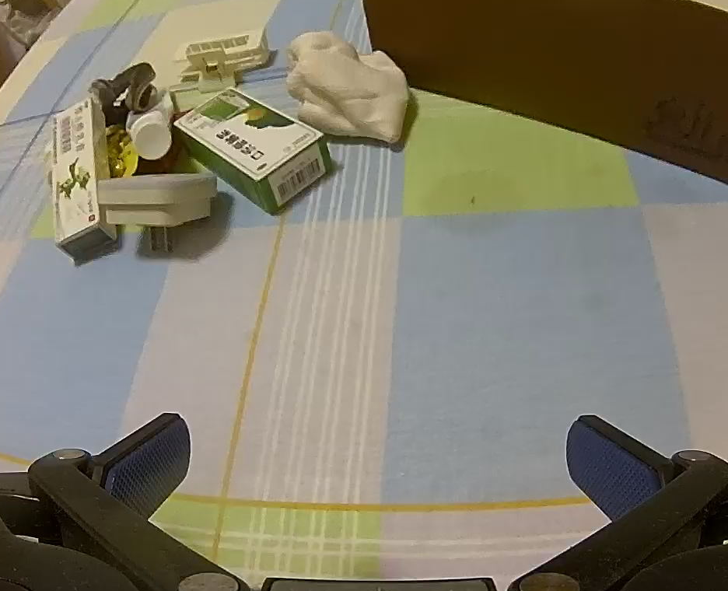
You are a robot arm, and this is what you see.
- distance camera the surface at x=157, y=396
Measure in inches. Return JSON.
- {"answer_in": 11.8}
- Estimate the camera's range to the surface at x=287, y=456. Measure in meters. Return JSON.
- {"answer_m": 0.269}
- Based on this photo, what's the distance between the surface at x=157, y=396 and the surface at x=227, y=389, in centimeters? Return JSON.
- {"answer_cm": 4.2}
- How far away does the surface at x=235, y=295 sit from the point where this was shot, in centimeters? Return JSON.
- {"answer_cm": 33.2}
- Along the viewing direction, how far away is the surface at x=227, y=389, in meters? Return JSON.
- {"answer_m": 0.295}
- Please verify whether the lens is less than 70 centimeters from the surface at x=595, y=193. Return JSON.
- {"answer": true}
